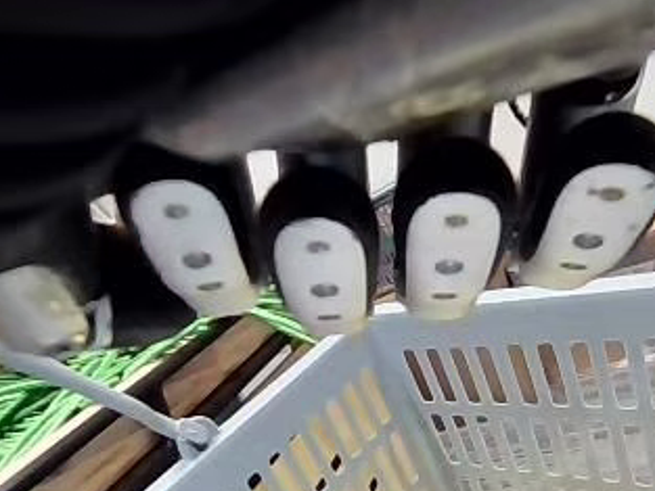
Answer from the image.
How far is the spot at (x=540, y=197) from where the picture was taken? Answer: 8.3cm
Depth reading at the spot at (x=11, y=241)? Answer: 7.3cm
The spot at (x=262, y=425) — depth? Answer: 25.5cm
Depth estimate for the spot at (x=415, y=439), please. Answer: 31.9cm
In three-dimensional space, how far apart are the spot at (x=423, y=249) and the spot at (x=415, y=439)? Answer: 25.8cm
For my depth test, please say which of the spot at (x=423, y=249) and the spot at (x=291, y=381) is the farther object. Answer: The spot at (x=291, y=381)
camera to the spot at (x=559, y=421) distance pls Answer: 26.5cm
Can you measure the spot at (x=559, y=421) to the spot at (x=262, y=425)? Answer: 12.8cm
